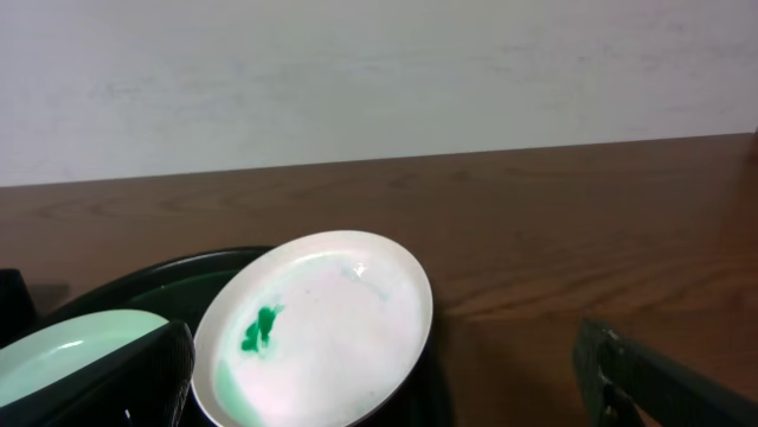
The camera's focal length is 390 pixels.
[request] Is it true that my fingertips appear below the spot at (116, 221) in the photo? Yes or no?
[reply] yes
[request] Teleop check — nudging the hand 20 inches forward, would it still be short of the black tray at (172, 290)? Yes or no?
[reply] no
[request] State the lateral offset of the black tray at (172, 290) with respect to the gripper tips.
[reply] 201 millimeters to the left
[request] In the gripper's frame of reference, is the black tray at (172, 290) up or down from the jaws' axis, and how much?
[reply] 154 millimeters down
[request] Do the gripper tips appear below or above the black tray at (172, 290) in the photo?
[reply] below
